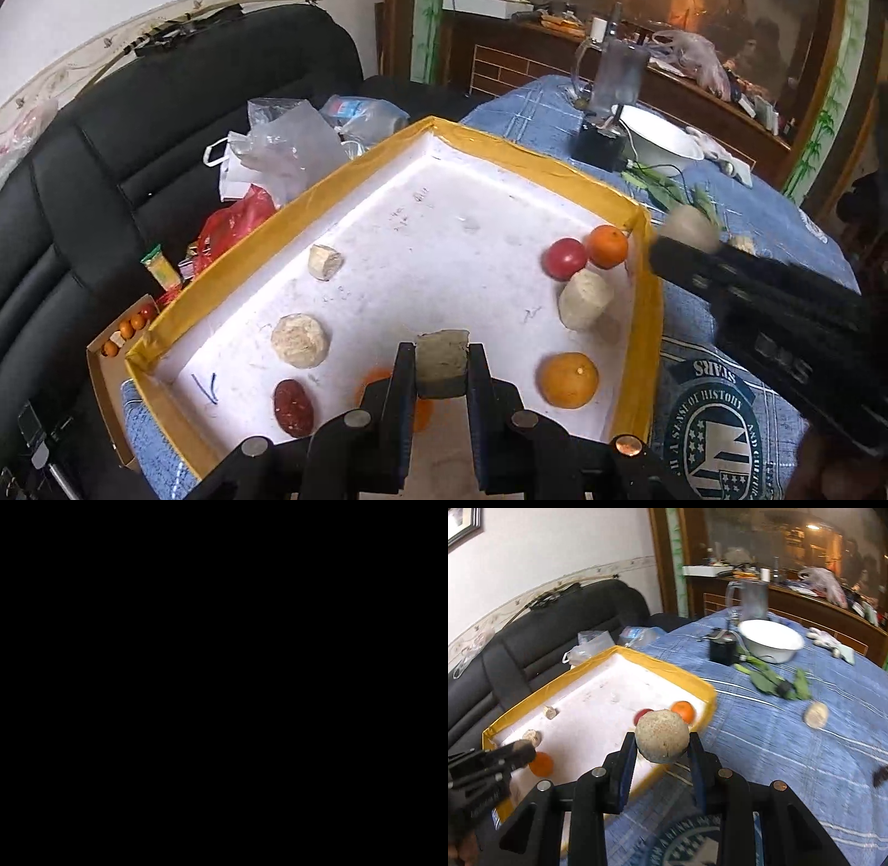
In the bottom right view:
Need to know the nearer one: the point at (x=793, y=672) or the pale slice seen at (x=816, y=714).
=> pale slice seen at (x=816, y=714)
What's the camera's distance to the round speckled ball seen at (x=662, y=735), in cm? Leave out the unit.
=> 10.0
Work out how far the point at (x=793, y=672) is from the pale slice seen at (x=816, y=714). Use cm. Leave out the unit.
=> 13.5
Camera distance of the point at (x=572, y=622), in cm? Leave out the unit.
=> 85.4
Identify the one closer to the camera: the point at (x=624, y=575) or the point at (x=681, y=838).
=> point at (x=681, y=838)
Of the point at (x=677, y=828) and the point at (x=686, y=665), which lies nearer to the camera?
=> point at (x=677, y=828)
